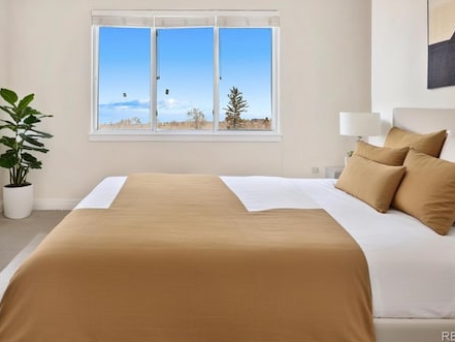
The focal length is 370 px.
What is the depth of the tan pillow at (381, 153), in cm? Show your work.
Edge pixels: (354, 150), (405, 157)
True size ≈ 33.1 cm
Size in pixels = sqrt((405 - 354)^2 + (157 - 150)^2) = 51 px
Distance = focal length * true size / size in pixels = 370 * 33.1 / 51 = 240.1 cm
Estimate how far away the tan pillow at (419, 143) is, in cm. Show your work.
Edge pixels: (387, 132), (443, 144)
True size ≈ 34.4 cm
Size in pixels = sqrt((443 - 387)^2 + (144 - 132)^2) = 57 px
Distance = focal length * true size / size in pixels = 370 * 34.4 / 57 = 223.3 cm
